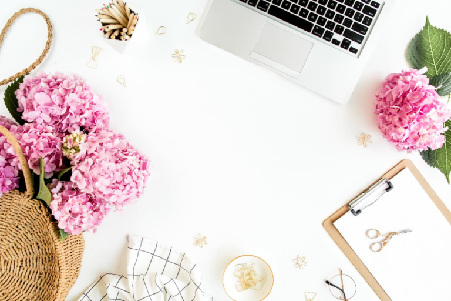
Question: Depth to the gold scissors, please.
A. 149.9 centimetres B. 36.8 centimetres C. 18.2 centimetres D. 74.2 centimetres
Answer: D

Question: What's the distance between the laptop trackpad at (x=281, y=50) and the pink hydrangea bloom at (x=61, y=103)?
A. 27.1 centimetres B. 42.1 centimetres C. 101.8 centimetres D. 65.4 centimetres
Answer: B

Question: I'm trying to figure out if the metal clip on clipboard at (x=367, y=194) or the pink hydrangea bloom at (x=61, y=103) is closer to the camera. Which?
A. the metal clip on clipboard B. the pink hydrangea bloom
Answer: B

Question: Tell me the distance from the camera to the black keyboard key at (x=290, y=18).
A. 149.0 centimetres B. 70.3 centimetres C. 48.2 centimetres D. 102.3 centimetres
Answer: B

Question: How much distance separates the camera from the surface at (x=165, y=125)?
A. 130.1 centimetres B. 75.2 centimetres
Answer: B

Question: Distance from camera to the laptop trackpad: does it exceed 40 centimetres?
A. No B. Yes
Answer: B

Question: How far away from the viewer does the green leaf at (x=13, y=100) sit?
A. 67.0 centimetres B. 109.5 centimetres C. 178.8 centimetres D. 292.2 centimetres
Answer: A

